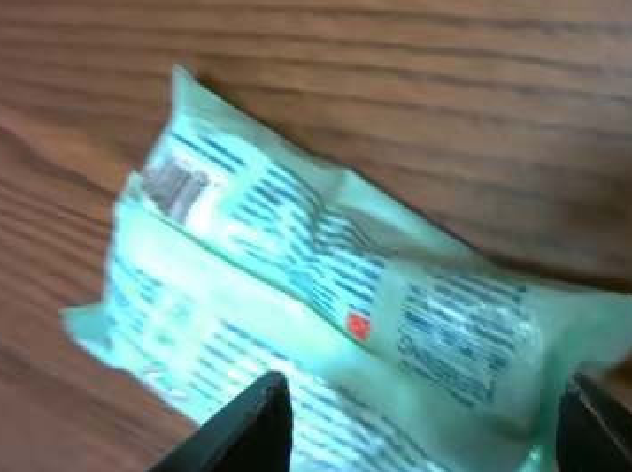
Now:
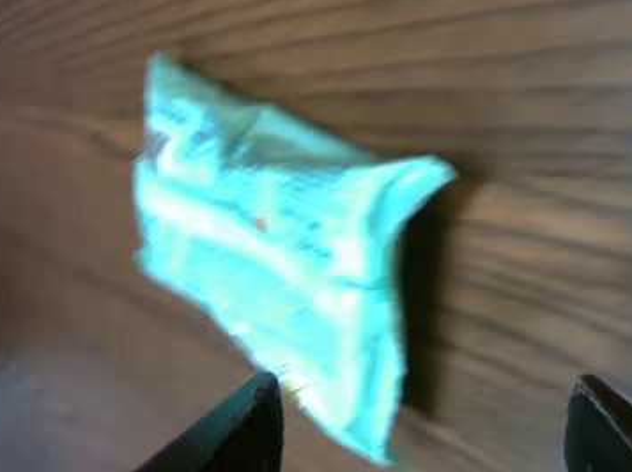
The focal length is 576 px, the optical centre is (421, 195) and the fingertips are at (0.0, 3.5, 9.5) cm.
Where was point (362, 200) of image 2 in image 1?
[547, 335]
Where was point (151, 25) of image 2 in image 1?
[158, 24]
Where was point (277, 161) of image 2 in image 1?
[404, 255]
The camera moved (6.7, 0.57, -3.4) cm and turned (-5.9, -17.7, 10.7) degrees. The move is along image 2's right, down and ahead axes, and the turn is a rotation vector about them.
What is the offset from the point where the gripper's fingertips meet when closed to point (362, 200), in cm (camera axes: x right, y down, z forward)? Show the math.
Match in image 1: (547, 335)
Lens distortion: small
Corrected for the turn = (547, 335) rotated by (5.9, 17.7, -10.7) degrees = (771, 241)
Parallax in x = 771 − 362 = 409 px
Pixels from centre = 771 − 421 = 350 px
Depth = (focal length × move right − pixels from centre × move ahead) / parallax = (576 × 6.7 − 350 × (-3.4)) / 409 = (3859.2 − (-1190)) / 409 = 5049.2 / 409 = 12.3 cm
Right of the camera = (x − centre x) × depth / focal length = (362 − 421) × 12.3 / 576 = -1.3 cm
Down from the camera = (y − centre y) × depth / focal length = (200 − 195) × 12.3 / 576 = 0.1 cm
From the fingertips = (right, down, depth) − fingertips = (-1.3, 0.1, 12.3) − (0.0, 3.5, 9.5) = (-1.3, -3.4, 2.8) cm
Between the fingers? no
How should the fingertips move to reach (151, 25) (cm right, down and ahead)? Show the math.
Match in image 1: (158, 24)
Lens distortion: small
Corrected for the turn = (158, 24) rotated by (5.9, 17.7, -10.7) degrees = (317, 10)
Parallax in x = 317 − 151 = 166 px
Pixels from centre = 317 − 421 = -104 px
Depth = (focal length × move right − pixels from centre × move ahead) / parallax = (576 × 6.7 − (-104) × (-3.4)) / 166 = (3859.2 − 353.6) / 166 = 3505.6 / 166 = 21.1 cm
Right of the camera = (x − centre x) × depth / focal length = (151 − 421) × 21.1 / 576 = -9.9 cm
Down from the camera = (y − centre y) × depth / focal length = (25 − 195) × 21.1 / 576 = -6.2 cm
From the fingertips = (right, down, depth) − fingertips = (-9.9, -6.2, 21.1) − (0.0, 3.5, 9.5) = (-9.9, -9.7, 11.6) cm
Between the fingers? no
